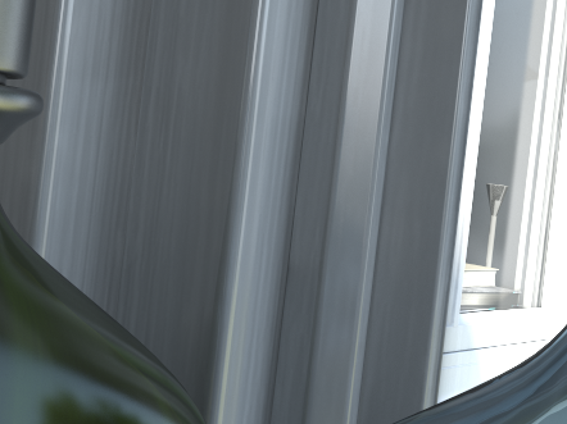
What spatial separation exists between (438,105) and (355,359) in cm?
7

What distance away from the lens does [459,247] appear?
290 mm

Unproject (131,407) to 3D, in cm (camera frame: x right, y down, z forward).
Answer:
(-40, 51, 298)

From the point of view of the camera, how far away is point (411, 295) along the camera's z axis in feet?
0.95

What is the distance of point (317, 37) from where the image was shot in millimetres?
288

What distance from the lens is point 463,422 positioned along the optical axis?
227cm

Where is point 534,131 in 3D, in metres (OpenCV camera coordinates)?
(0.06, -0.02, 0.28)

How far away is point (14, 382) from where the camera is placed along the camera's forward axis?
345 cm

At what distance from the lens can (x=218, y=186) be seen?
28cm

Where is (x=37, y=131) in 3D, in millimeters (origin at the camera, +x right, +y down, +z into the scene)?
(-59, -19, 268)

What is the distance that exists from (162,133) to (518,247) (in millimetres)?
91

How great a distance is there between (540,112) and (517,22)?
0.02 metres

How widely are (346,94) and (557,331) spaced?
0.07m

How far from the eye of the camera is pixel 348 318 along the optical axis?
29cm

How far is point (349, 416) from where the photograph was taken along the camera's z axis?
0.95ft

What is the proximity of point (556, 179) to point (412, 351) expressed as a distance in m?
0.05

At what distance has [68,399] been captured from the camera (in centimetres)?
334

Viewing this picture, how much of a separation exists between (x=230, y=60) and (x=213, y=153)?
0.02m
